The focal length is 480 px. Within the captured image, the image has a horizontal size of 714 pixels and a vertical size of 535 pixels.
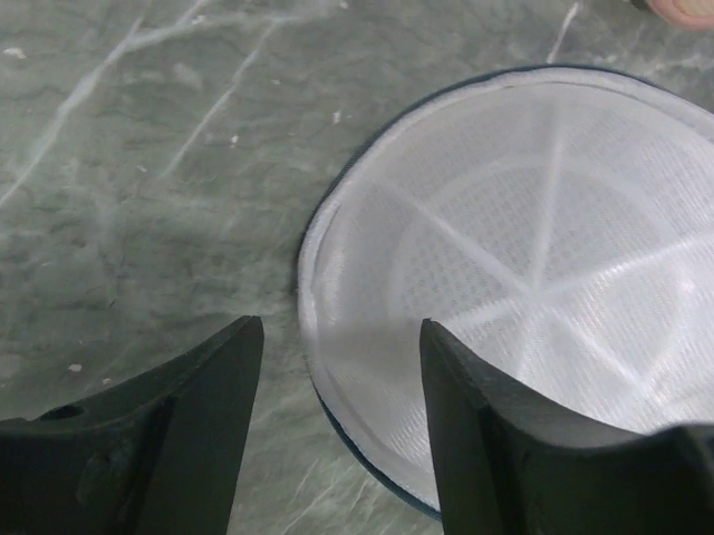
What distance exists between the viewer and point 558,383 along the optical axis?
15.8 cm

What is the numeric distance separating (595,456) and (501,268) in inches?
4.89

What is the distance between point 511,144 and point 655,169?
4.9 cm

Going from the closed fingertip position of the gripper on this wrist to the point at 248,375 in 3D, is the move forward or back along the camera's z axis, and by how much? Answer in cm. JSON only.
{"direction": "back", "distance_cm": 1.9}

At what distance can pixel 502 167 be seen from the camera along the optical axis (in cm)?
16.6

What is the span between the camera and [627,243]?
6.37 inches

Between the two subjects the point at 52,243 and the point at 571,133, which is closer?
the point at 52,243

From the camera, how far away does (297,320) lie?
0.20 m

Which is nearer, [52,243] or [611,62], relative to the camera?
[52,243]

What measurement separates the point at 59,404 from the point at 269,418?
3.13 inches

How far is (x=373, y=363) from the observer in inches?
6.77

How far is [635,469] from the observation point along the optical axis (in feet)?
0.13

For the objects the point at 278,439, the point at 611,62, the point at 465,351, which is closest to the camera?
the point at 465,351

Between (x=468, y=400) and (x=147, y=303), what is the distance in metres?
0.12

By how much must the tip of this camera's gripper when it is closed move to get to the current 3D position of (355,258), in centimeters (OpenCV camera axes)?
(0.4, -2.2, 2.6)

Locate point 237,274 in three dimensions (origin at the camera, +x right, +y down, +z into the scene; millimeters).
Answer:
(-43, 3, 173)

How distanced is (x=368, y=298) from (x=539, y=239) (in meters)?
0.06

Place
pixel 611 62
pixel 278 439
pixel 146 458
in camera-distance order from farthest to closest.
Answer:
1. pixel 611 62
2. pixel 278 439
3. pixel 146 458

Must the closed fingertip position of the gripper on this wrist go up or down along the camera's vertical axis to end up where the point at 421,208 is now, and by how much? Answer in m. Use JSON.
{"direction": "up", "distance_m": 0.039}

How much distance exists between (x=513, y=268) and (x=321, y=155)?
0.256 ft

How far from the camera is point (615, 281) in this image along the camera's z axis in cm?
16.1

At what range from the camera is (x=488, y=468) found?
0.07 meters

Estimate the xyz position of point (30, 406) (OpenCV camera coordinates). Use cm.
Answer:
(-10.3, 4.4, 15.1)

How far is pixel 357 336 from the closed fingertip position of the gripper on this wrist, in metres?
0.03

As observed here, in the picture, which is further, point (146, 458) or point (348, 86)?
point (348, 86)

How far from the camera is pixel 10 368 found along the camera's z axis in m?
0.14

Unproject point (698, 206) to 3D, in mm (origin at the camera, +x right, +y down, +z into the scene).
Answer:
(116, -21, 162)
